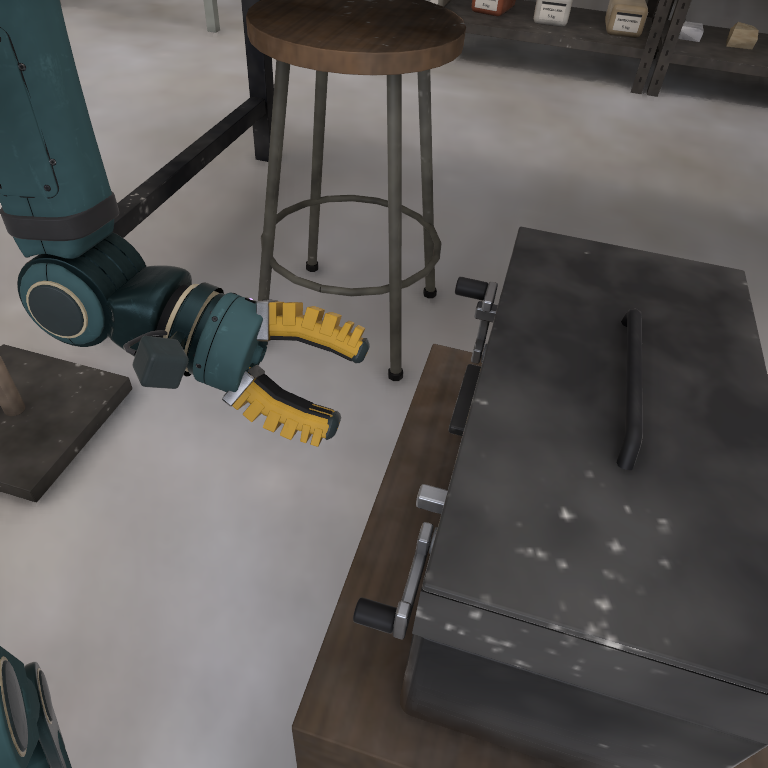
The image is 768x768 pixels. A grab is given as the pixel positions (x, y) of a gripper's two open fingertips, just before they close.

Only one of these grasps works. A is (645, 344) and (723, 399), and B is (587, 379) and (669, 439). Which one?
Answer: B

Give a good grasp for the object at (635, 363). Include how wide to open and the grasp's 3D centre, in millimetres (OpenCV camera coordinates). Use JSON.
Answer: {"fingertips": [[603, 380], [652, 391]], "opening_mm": 31, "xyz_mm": [158, 1, 406]}

